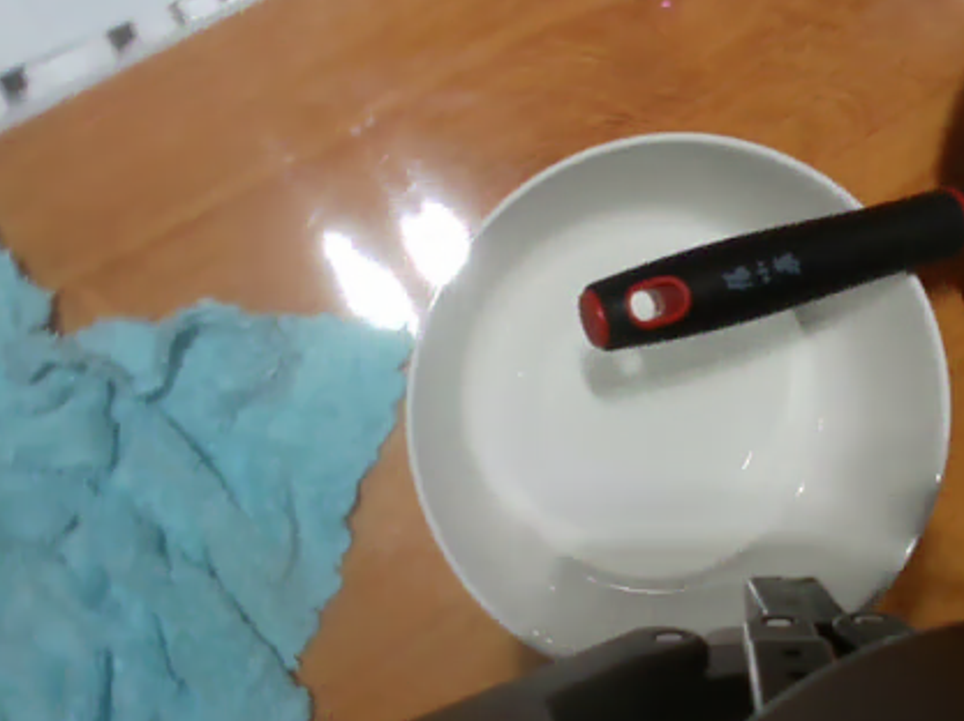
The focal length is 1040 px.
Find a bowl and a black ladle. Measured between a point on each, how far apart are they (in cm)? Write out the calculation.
Bowl: at (641, 474), depth ≈ 41.4 cm
Black ladle: at (747, 276), depth ≈ 30.5 cm
Difference in the image plane ≈ 7.5 cm
Depth difference = 41.4 − 30.5 = 10.9 cm
Distance = √(difference in the image plane² + depth difference²) = √(7.5² + 10.9²) = 13.2 cm
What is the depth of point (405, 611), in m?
0.413
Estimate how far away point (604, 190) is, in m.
0.370
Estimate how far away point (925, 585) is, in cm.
43.7
